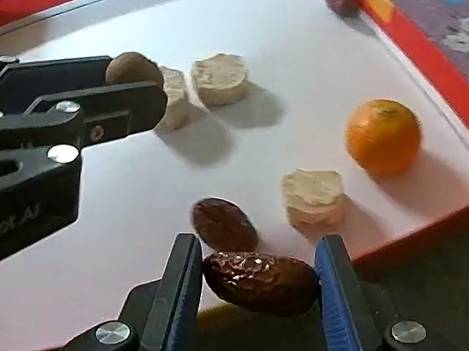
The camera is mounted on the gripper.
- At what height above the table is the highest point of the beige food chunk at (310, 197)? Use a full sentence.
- The top of the beige food chunk at (310, 197) is 0.8 inches above the table.
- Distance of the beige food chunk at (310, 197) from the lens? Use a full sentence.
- Measured from the camera, the beige food chunk at (310, 197) is 6.9 inches away.
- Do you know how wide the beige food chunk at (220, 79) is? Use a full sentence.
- A gripper closing on the beige food chunk at (220, 79) needs an opening of about 1.1 inches.
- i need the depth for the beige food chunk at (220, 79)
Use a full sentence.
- Looking through the camera, the beige food chunk at (220, 79) is about 8.7 inches away.
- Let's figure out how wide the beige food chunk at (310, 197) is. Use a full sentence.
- A grasp on the beige food chunk at (310, 197) requires a jaw opening of about 1.0 inches.
